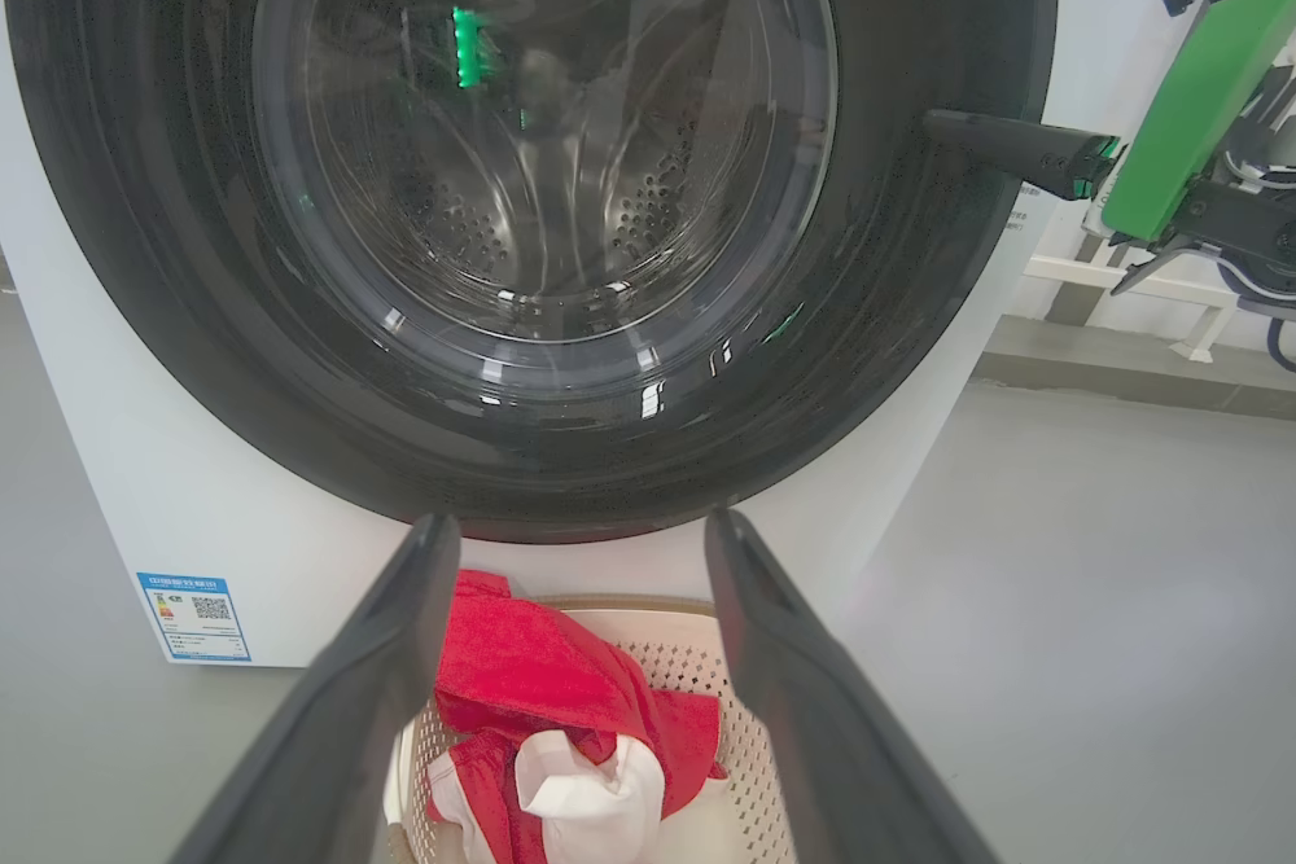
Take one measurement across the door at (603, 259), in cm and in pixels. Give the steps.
Real span ~ 47.4 cm
Opposite edges: (87, 259), (989, 259)
Span in pixels = 989 - 87 = 902 px
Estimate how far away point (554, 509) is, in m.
0.430
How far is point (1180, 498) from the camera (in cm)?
106.8
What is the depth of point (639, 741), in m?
0.409
